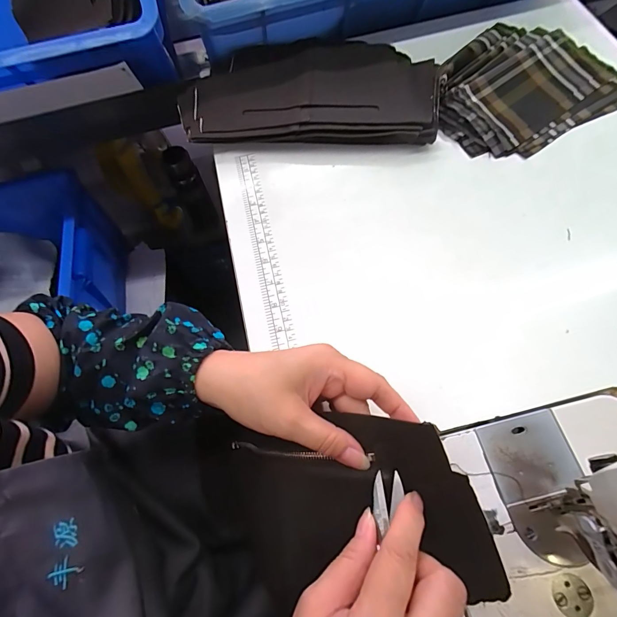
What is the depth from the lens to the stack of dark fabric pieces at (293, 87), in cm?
43.8
